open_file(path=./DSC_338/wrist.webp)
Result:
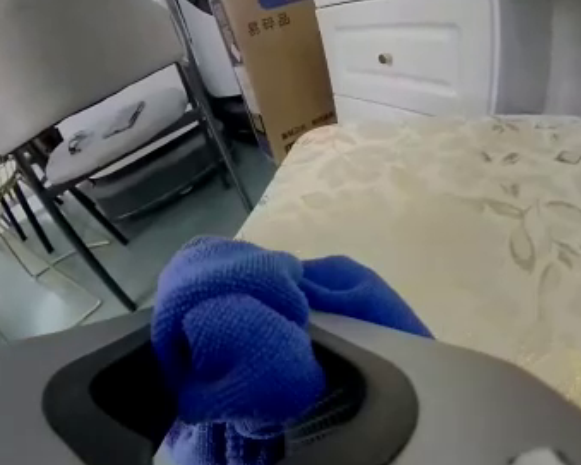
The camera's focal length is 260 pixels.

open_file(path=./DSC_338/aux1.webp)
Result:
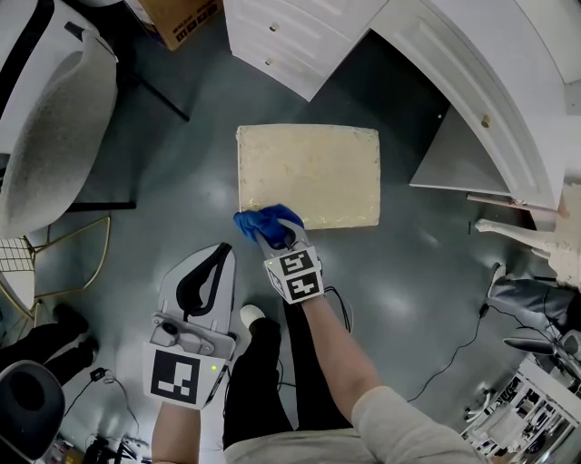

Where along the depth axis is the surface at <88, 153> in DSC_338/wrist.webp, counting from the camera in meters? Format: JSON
{"value_m": 0.426}
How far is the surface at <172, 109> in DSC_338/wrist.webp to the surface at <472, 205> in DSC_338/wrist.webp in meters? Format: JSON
{"value_m": 0.584}
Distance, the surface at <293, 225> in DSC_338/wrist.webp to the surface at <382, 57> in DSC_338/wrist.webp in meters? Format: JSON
{"value_m": 0.434}
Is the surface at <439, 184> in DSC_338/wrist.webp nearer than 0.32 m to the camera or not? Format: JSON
{"value": true}
